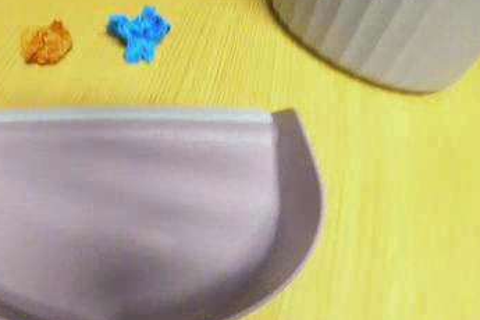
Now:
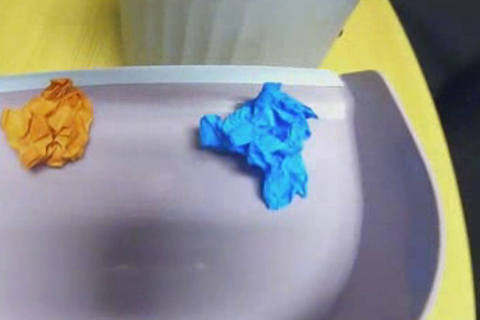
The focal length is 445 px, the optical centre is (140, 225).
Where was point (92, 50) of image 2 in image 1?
out of view
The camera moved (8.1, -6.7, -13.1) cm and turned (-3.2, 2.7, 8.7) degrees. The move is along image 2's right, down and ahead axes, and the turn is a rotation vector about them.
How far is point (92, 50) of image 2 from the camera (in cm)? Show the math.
Same point in image 1: out of view, so can't triangulate
Estimated depth ≈ 49.5 cm
